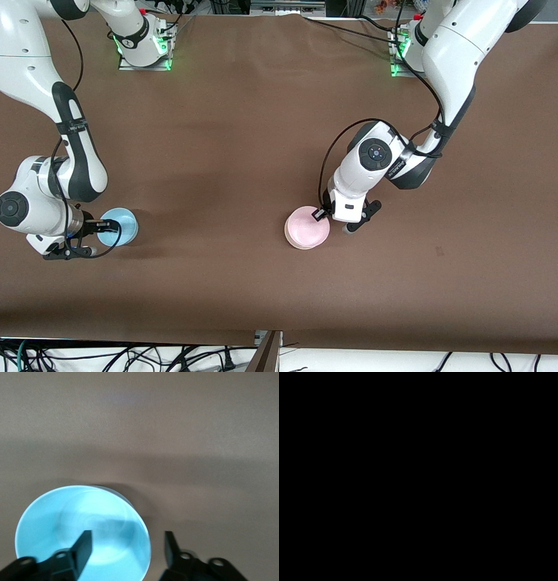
| fingertips → the light blue bowl located at (65, 522) | 0.073 m |
